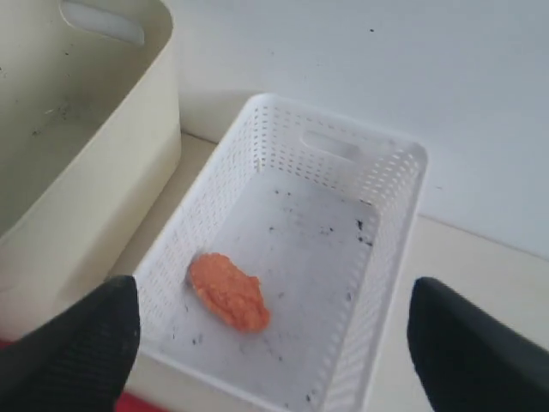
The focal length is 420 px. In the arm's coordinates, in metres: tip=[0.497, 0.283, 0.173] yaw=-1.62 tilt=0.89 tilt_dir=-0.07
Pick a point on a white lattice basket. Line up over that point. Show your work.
White lattice basket: pixel (305, 193)
Going straight down, the gripper lands at: (260, 386)
Error right in the image ≈ 0.038 m
Error up in the image ≈ 0.161 m
Image right, in the arm's axes = (cos(yaw), sin(yaw)) = (cos(-1.62), sin(-1.62)) = (-0.049, -0.999)
Image up, in the arm's axes = (-sin(yaw), cos(yaw)) = (0.999, -0.049)
Move = error right · image right + error up · image up = 0.038 · (-0.049, -0.999) + 0.161 · (0.999, -0.049) = (0.159, -0.046) m
Goal = tip + move = (0.497, 0.283) + (0.159, -0.046) = (0.656, 0.237) m
Distance to move = √(0.159² + (-0.046)²) = 0.166 m
Lined up before the move (within 0.02 m)? 0.166 ≥ 0.02, so no
